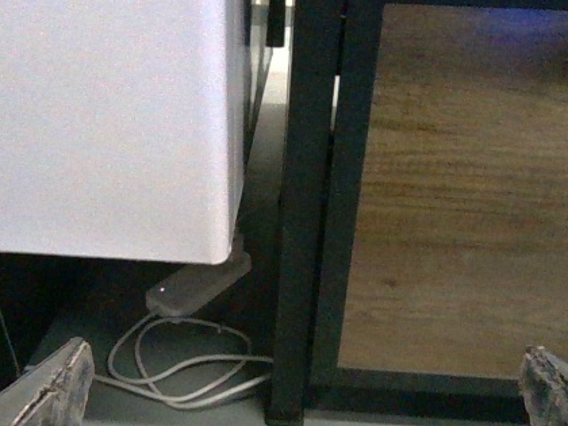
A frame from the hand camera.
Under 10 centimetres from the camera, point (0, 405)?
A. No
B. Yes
B. Yes
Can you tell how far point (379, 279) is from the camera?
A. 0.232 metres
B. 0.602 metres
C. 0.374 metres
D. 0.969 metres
B. 0.602 metres
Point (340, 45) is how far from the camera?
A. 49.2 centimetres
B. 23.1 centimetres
A. 49.2 centimetres
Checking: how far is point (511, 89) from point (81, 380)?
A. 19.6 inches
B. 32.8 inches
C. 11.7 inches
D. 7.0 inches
A. 19.6 inches
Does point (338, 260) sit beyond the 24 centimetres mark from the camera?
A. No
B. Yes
B. Yes
